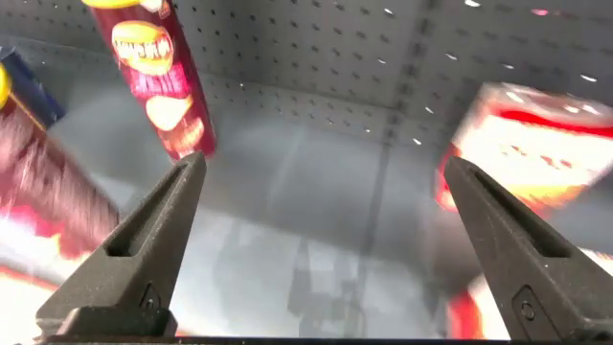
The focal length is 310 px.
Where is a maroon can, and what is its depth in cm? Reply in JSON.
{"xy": [141, 30], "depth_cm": 25.4}
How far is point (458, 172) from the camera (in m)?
0.108
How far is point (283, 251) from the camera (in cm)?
33.4
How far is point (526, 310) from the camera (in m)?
0.075
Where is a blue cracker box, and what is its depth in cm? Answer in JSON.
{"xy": [45, 109], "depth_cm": 44.1}
